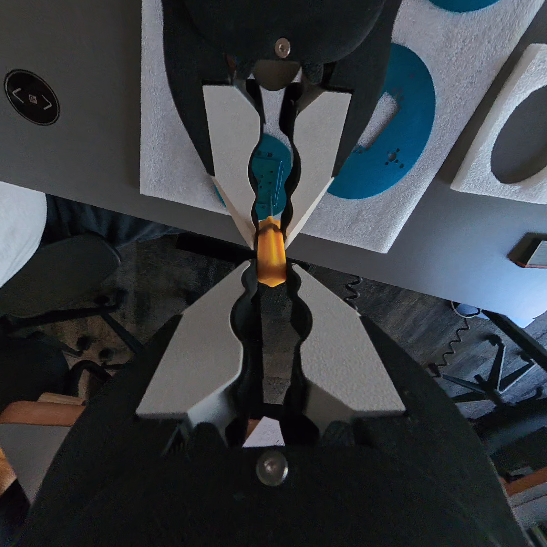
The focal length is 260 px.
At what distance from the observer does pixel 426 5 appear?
201 mm

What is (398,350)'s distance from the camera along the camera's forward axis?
79mm

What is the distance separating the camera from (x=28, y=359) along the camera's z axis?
2.338ft

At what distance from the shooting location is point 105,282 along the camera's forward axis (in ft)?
3.70

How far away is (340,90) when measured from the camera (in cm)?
12.2

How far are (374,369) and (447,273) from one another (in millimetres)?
353

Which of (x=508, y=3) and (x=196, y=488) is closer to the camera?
(x=196, y=488)

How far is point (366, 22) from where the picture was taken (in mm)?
103

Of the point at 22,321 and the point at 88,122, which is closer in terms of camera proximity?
the point at 88,122

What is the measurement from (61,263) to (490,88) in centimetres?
55.8

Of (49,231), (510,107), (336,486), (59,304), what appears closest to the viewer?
(336,486)

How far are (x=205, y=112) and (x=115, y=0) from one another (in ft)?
0.49

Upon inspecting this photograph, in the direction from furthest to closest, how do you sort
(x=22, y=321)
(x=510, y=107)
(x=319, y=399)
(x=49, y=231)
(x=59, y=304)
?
1. (x=22, y=321)
2. (x=59, y=304)
3. (x=49, y=231)
4. (x=510, y=107)
5. (x=319, y=399)

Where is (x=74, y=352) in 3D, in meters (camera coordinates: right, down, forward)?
(-0.923, 0.373, 1.206)

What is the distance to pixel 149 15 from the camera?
0.19 metres

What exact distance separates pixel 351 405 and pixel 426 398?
0.065 ft

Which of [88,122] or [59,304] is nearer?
[88,122]

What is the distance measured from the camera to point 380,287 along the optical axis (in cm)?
128.0

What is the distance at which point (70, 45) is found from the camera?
0.649 feet

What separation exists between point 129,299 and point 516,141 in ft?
4.32

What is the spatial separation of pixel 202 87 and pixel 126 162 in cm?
16.3

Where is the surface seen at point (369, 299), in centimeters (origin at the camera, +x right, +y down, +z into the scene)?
(49.4, 14.2, 131.8)

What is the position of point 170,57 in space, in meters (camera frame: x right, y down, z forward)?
(-0.041, -0.086, 0.110)
